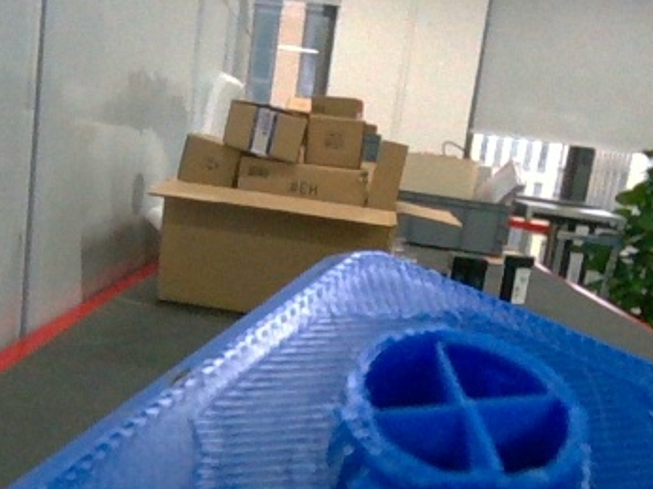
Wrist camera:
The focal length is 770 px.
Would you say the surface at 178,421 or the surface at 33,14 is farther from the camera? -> The surface at 33,14
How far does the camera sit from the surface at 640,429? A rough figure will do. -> 82mm
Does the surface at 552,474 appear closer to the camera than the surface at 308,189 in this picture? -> Yes
